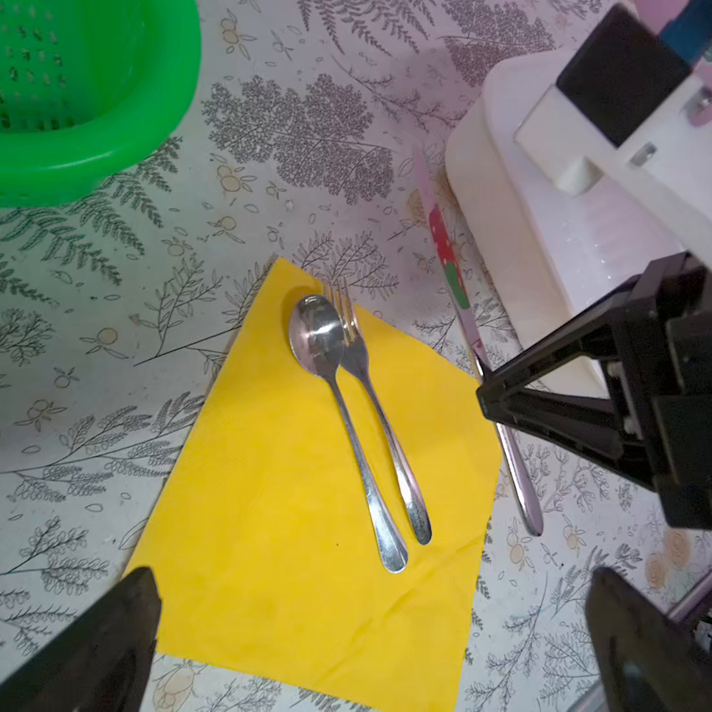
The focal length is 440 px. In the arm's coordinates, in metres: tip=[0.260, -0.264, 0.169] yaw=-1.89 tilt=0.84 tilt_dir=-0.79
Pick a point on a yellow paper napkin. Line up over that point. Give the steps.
Yellow paper napkin: at (287, 605)
Spot straight below the gripper: (234, 518)
Offset right in the picture ~ 0.031 m
Offset up in the picture ~ -0.042 m
Picture right, in the arm's axes = (cos(yaw), sin(yaw)) = (cos(-1.89), sin(-1.89)) = (-0.314, -0.949)
Picture up, in the arm's axes = (-sin(yaw), cos(yaw)) = (0.949, -0.314)
Move = offset right * picture right + offset up * picture up = 0.031 * (-0.314, -0.949) + (-0.042) * (0.949, -0.314) = (-0.050, -0.016) m
Target = tip + move = (0.260, -0.264) + (-0.050, -0.016) = (0.210, -0.280) m
Length of the move = sqrt((-0.050)**2 + (-0.016)**2) = 0.052 m
Lined up before the move (within 0.02 m)? 0.052 >= 0.02, so no
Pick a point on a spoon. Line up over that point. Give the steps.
Spoon: at (317, 333)
Spot straight below the gripper: (234, 518)
Offset right in the picture ~ 0.040 m
Offset up in the picture ~ 0.098 m
Picture right, in the arm's axes = (cos(yaw), sin(yaw)) = (cos(-1.89), sin(-1.89)) = (-0.314, -0.949)
Picture up, in the arm's axes = (-sin(yaw), cos(yaw)) = (0.949, -0.314)
Move = offset right * picture right + offset up * picture up = 0.040 * (-0.314, -0.949) + 0.098 * (0.949, -0.314) = (0.080, -0.069) m
Target = tip + move = (0.260, -0.264) + (0.080, -0.069) = (0.340, -0.333) m
Length of the move = sqrt(0.080**2 + (-0.069)**2) = 0.106 m
Lined up before the move (within 0.02 m)? 0.106 >= 0.02, so no
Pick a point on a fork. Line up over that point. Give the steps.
Fork: at (339, 293)
Spot straight below the gripper: (234, 518)
Offset right in the picture ~ 0.054 m
Offset up in the picture ~ 0.125 m
Picture right, in the arm's axes = (cos(yaw), sin(yaw)) = (cos(-1.89), sin(-1.89)) = (-0.314, -0.949)
Picture up, in the arm's axes = (-sin(yaw), cos(yaw)) = (0.949, -0.314)
Move = offset right * picture right + offset up * picture up = 0.054 * (-0.314, -0.949) + 0.125 * (0.949, -0.314) = (0.102, -0.090) m
Target = tip + move = (0.260, -0.264) + (0.102, -0.090) = (0.362, -0.354) m
Length of the move = sqrt(0.102**2 + (-0.090)**2) = 0.136 m
Lined up before the move (within 0.02 m)? 0.136 >= 0.02, so no
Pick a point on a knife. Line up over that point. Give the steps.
Knife: at (530, 504)
Spot straight below the gripper: (234, 518)
Offset right in the picture ~ 0.207 m
Offset up in the picture ~ -0.002 m
Picture right, in the arm's axes = (cos(yaw), sin(yaw)) = (cos(-1.89), sin(-1.89)) = (-0.314, -0.949)
Picture up, in the arm's axes = (-sin(yaw), cos(yaw)) = (0.949, -0.314)
Move = offset right * picture right + offset up * picture up = 0.207 * (-0.314, -0.949) + (-0.002) * (0.949, -0.314) = (-0.067, -0.196) m
Target = tip + move = (0.260, -0.264) + (-0.067, -0.196) = (0.193, -0.460) m
Length of the move = sqrt((-0.067)**2 + (-0.196)**2) = 0.207 m
Lined up before the move (within 0.02 m)? 0.207 >= 0.02, so no
